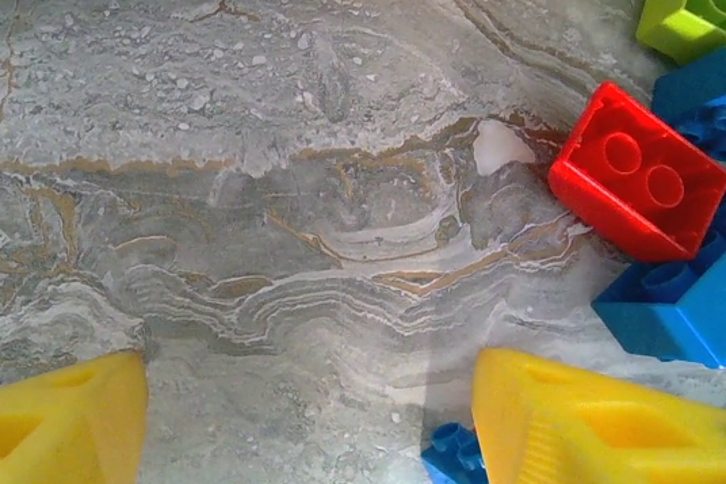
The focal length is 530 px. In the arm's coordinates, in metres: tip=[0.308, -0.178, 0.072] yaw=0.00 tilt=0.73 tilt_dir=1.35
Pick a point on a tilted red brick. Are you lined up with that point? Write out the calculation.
Tilted red brick: pixel (635, 174)
Spot straight below the gripper: (268, 359)
Error right in the picture ~ 0.106 m
Error up in the picture ~ 0.052 m
Picture right, in the arm's axes = (cos(yaw), sin(yaw)) = (cos(0.00), sin(0.00)) = (1.000, 0.000)
Picture up, in the arm's axes = (-sin(yaw), cos(yaw)) = (0.000, 1.000)
Move = error right * picture right + error up * picture up = 0.106 * (1.000, 0.000) + 0.052 * (0.000, 1.000) = (0.106, 0.052) m
Target = tip + move = (0.308, -0.178) + (0.106, 0.052) = (0.414, -0.126) m
Distance to move = sqrt(0.106**2 + 0.052**2) = 0.118 m
Lined up (within 0.02 m)? 0.118 >= 0.02, so no
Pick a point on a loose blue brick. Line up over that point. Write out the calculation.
Loose blue brick: pixel (665, 309)
Spot straight below the gripper: (268, 359)
Error right in the picture ~ 0.103 m
Error up in the picture ~ 0.012 m
Picture right, in the arm's axes = (cos(yaw), sin(yaw)) = (cos(0.00), sin(0.00)) = (1.000, 0.000)
Picture up, in the arm's axes = (-sin(yaw), cos(yaw)) = (0.000, 1.000)
Move = error right * picture right + error up * picture up = 0.103 * (1.000, 0.000) + 0.012 * (0.000, 1.000) = (0.103, 0.012) m
Target = tip + move = (0.308, -0.178) + (0.103, 0.012) = (0.411, -0.166) m
Distance to move = sqrt(0.103**2 + 0.012**2) = 0.104 m
Already lined up (within 0.02 m)? 0.104 >= 0.02, so no
